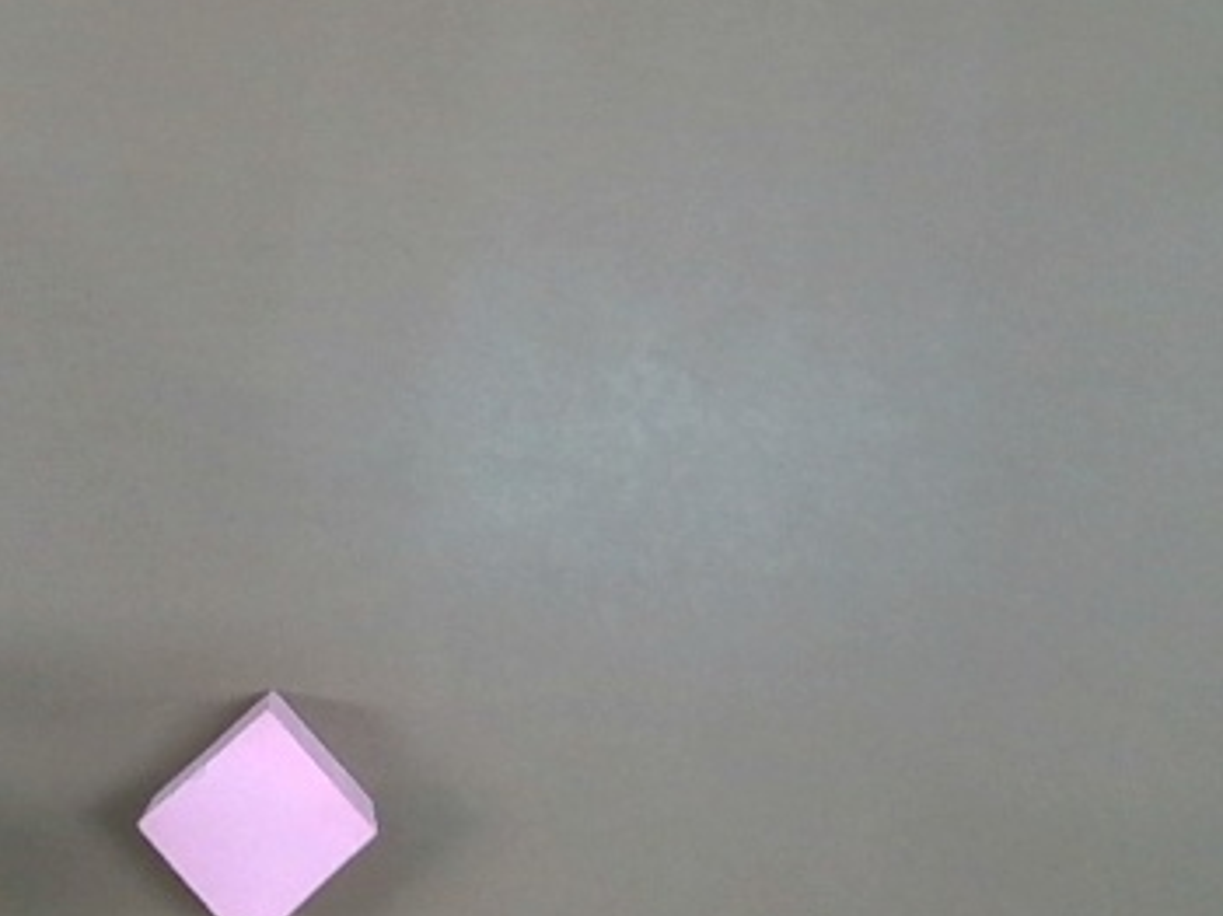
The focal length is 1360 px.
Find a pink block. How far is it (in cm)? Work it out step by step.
Pixel: (260, 819)
Edge pixels: (188, 887), (330, 757)
Apparent size = sqrt((330 - 188)^2 + (887 - 757)^2) = 193 px
Physical size ≈ 6.6 cm
Distance from the camera = focal length * physical size / apparent size = 1360 * 6.6 / 193 = 46.5 cm
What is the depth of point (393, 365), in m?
0.540
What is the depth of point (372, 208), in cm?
54.1
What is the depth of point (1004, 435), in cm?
55.8
